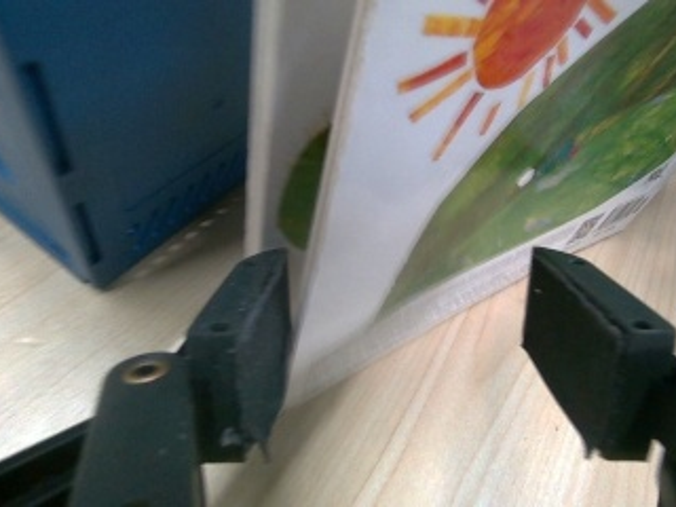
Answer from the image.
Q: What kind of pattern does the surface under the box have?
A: Light wood grain
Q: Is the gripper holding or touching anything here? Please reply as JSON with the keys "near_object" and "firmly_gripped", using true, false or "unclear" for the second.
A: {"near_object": "white box with a printed picture", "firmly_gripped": "unclear"}
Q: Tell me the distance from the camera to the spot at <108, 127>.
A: Around 0.093 metres.
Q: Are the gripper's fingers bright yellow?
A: No, they're black.
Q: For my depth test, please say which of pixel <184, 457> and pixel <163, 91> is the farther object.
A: Pixel <163, 91>.
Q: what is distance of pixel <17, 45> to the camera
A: Around 0.068 metres.
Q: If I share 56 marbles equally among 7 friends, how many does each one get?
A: Each friend gets 8 marbles.
